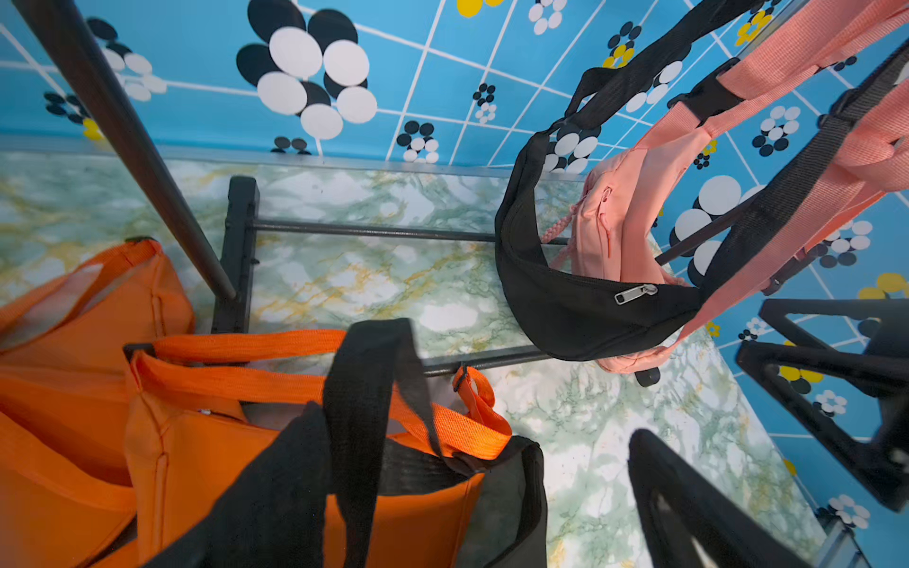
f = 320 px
Is the target, the zipper near column 648, row 288, left or right of where the fingers are? right
Along the approach axis only, how far from the fingertips to the zipper near column 648, row 288? Round it. 23cm
